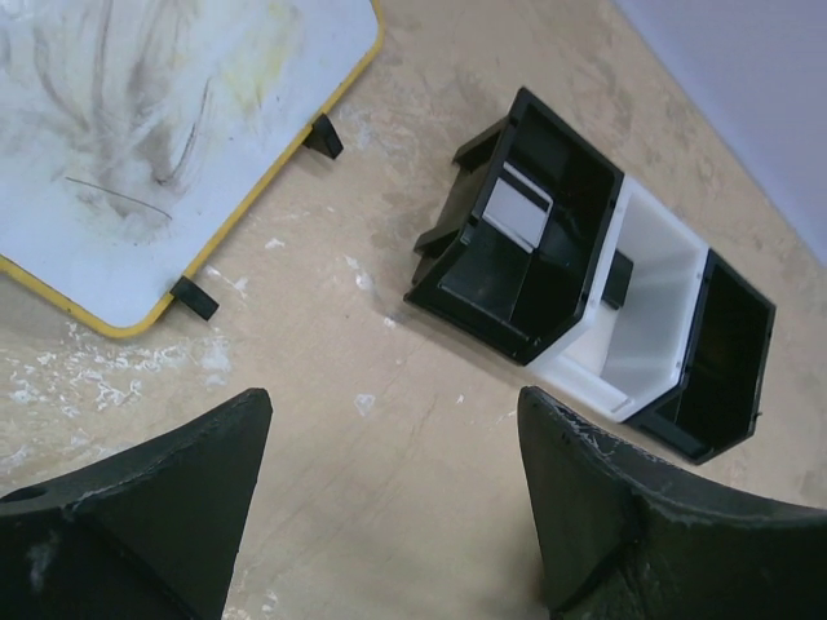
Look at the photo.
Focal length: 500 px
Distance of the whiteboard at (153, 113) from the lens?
26.5 cm

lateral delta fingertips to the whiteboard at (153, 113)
left 13.3 cm

